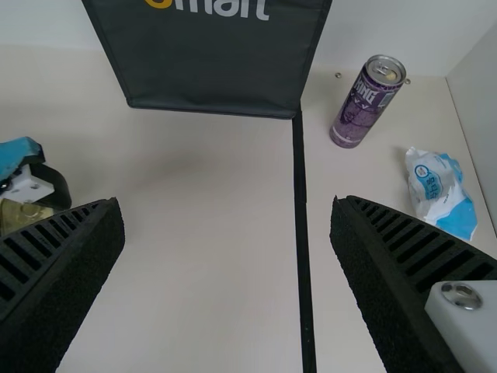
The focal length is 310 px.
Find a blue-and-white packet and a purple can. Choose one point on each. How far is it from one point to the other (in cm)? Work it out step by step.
Blue-and-white packet: at (442, 193), depth ≈ 43.6 cm
Purple can: at (363, 106), depth ≈ 42.7 cm
Difference in the image plane ≈ 17.0 cm
Depth difference = 43.6 - 42.7 = 0.9 cm
Straight-line distance = √(difference in the image plane² + depth difference²) = √(17.0² + 0.9²) = 17.0 cm
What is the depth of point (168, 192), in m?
0.467
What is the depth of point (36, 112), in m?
0.511
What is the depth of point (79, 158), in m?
0.481
